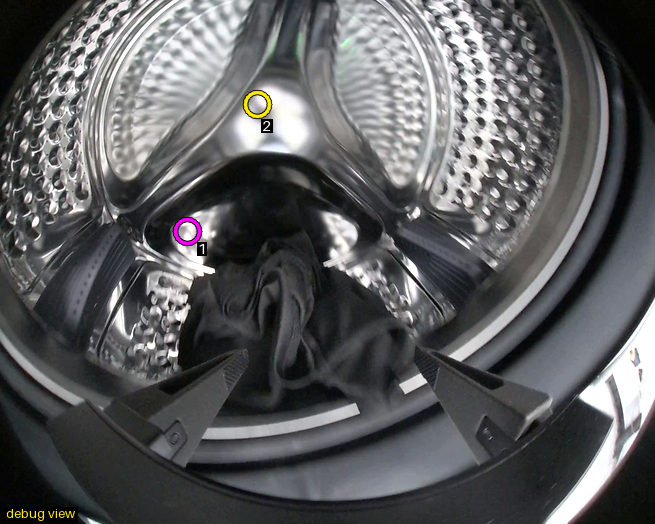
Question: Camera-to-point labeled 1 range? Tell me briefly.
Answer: Looks like 20.9 centimetres.

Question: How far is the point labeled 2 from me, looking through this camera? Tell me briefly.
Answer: Close to 12.8 centimetres.

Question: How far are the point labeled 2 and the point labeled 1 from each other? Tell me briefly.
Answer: Around 18.7 centimetres.

